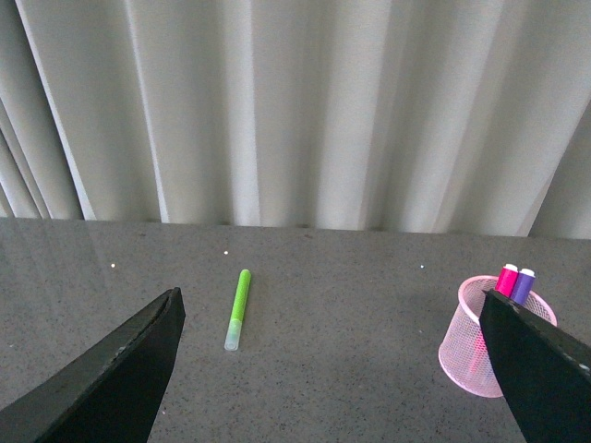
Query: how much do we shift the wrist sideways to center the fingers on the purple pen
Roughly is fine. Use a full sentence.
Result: The left/right displacement of the purple pen relative to the tool tip is 21 cm right.
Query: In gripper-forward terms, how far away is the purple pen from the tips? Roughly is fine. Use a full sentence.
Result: Along the tool axis, the purple pen sits beyond the tool tip by 20 cm.
